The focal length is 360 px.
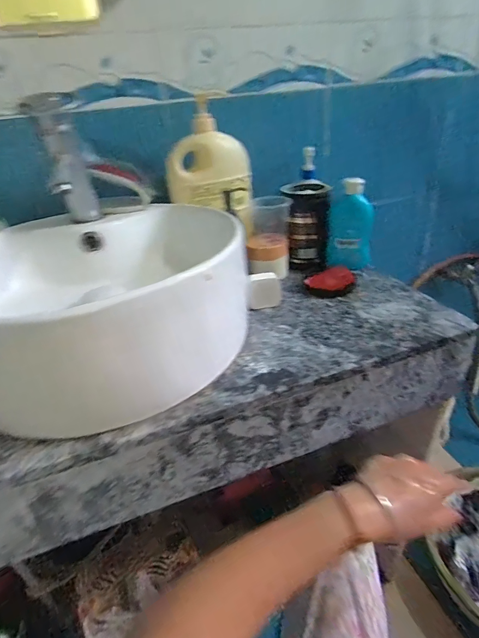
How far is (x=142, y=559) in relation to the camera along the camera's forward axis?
67.1 centimetres

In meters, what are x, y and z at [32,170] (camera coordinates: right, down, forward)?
(-0.349, -0.250, 0.605)

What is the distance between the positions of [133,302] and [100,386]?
0.110 metres

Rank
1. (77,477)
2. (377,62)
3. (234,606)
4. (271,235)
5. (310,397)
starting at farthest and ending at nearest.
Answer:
(377,62)
(271,235)
(310,397)
(77,477)
(234,606)

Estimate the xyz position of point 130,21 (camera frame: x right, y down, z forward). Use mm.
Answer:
(-174, -475, 572)

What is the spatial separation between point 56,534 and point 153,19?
0.745 meters

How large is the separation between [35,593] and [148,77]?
972mm

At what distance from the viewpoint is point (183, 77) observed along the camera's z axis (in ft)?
2.046

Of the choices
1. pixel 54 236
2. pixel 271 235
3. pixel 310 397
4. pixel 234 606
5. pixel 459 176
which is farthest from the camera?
pixel 459 176

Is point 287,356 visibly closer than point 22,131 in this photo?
Yes

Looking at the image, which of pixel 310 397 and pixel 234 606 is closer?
pixel 234 606

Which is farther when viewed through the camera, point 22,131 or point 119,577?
point 119,577

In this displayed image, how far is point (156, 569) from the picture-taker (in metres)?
0.651

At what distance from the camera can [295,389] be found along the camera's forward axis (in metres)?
0.421

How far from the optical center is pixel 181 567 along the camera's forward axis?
0.646 m

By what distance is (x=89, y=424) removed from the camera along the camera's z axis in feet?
1.410

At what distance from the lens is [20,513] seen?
364 mm

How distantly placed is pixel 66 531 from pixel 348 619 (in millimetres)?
363

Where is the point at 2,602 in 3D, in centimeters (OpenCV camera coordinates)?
(-44.7, 53.4, 67.6)

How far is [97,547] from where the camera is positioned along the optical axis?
2.329 ft

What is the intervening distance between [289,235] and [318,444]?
0.363 meters

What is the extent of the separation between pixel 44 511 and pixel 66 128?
487 mm

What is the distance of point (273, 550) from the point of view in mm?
298
